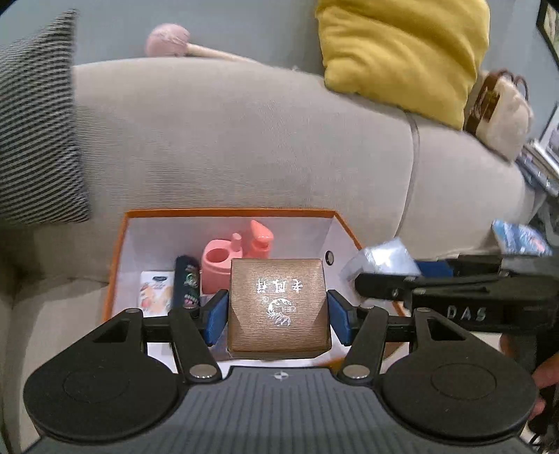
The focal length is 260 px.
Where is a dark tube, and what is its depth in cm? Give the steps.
Location: (186, 281)
Endpoints: (173, 281), (200, 284)
Size in pixels = √((200 - 173)² + (284 - 281)²) = 27 px
True size ≈ 3.5 cm
Distance = focal length × true size / size in pixels = 260 × 3.5 / 27 = 33.7 cm
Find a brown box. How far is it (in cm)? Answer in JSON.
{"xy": [277, 307], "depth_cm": 12.9}
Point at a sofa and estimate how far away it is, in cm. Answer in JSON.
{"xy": [244, 139], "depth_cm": 30.1}
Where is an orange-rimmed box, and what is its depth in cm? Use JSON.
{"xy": [227, 211], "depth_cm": 31.1}
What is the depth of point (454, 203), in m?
0.486
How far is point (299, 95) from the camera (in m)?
0.312
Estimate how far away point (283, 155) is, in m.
0.326
